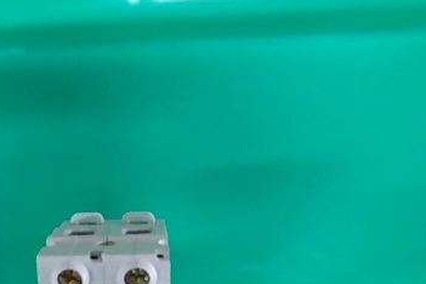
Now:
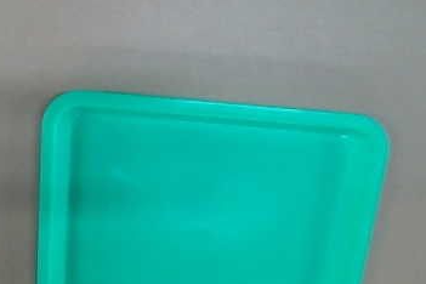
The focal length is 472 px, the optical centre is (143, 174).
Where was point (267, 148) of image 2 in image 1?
[382, 84]
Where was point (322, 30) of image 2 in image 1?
out of view
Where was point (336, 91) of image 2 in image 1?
out of view
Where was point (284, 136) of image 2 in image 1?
[422, 49]
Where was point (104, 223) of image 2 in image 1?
out of view
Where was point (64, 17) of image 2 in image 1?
out of view
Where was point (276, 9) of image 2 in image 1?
out of view
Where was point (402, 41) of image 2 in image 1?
out of view
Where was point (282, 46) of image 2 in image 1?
out of view
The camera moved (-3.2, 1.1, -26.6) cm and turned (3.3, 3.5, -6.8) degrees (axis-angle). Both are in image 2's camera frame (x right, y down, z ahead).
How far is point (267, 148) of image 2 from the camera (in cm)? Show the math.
In image 1: (382, 84)
Lens distortion: small
Corrected for the turn = (382, 84) rotated by (-3.3, -3.5, 6.8) degrees = (352, 140)
Disparity in x = 352 - 267 = 85 px
Pixels from centre = 352 - 143 = 209 px
Depth = (focal length * move right - pixels from centre * move ahead) / disparity = (472 * (-3.2) - 209 * (-26.6)) / 85 = (-1510.4 - (-5559.4)) / 85 = 4049 / 85 = 47.6 cm
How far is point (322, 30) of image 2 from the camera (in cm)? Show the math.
In image 1: out of view, so can't triangulate
Estimated depth: about 44.4 cm
